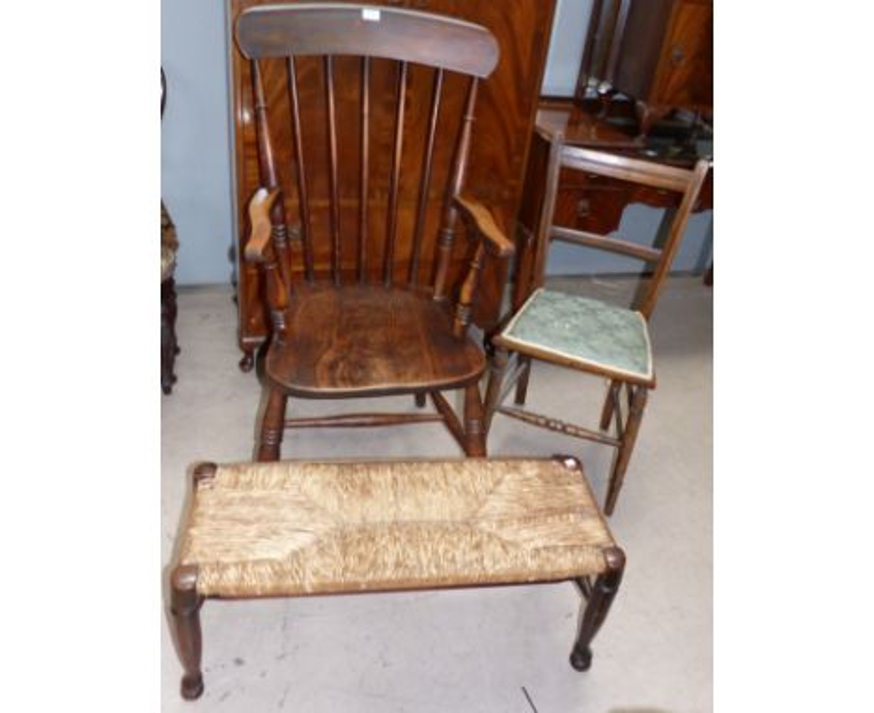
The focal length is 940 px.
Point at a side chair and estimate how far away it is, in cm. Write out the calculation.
Pixel: (587, 316)
Edges: (606, 510), (620, 155)
Size in the image = sqrt((620 - 606)^2 + (510 - 155)^2) = 355 px
Actual size ≈ 84.2 cm
Distance from the camera = focal length * actual size / size in the image = 940 * 84.2 / 355 = 223.0 cm
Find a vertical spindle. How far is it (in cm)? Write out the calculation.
Pixel: (269, 176)
Edges: (253, 60), (286, 288)
Size in the image = sqrt((286 - 253)^2 + (288 - 60)^2) = 230 px
Actual size ≈ 51.0 cm
Distance from the camera = focal length * actual size / size in the image = 940 * 51.0 / 230 = 208.4 cm
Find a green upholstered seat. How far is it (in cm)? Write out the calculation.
Pixel: (581, 335)
Edges: (514, 318), (650, 351)
Size in the image = sqrt((650 - 514)^2 + (351 - 318)^2) = 140 px
Actual size ≈ 33.3 cm
Distance from the camera = focal length * actual size / size in the image = 940 * 33.3 / 140 = 223.6 cm
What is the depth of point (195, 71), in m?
2.59
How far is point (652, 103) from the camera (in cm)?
255.7
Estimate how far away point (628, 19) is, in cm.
267.0
